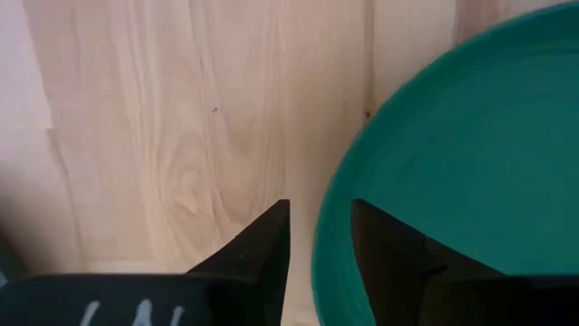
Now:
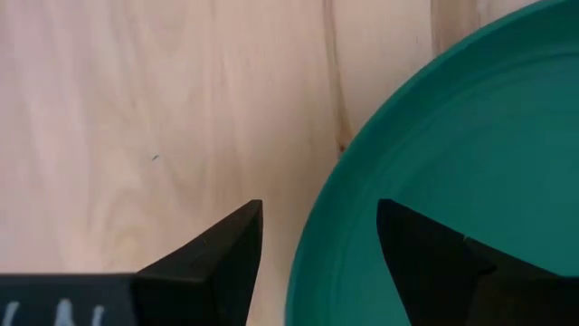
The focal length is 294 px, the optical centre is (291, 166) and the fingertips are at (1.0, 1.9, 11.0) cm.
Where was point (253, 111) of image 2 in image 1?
[298, 80]
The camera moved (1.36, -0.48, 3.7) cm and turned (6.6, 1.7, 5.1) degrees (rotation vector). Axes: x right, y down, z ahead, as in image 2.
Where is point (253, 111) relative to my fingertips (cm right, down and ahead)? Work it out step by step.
In image 1: (298, 80)
Lens distortion: small
Without the rotation = (298, 80) rotated by (-6.6, -1.7, -5.1) degrees = (283, 116)
Disparity in x = 283 - 253 = 30 px
Pixels from centre = 283 - 291 = -8 px
Depth = (focal length * move right - pixels from centre * move ahead) / disparity = (294 * 1.36 - (-8) * 3.7) / 30 = (399.84 - (-29.6)) / 30 = 429.44 / 30 = 14.3 cm
Right of the camera = (x - centre x) * depth / focal length = (253 - 291) * 14.3 / 294 = -1.8 cm
Down from the camera = (y - centre y) * depth / focal length = (111 - 166) * 14.3 / 294 = -2.7 cm
From the fingertips = (right, down, depth) - fingertips = (-1.8, -2.7, 14.3) - (1.0, 1.9, 11.0) = (-2.8, -4.6, 3.3) cm
Between the fingers? no
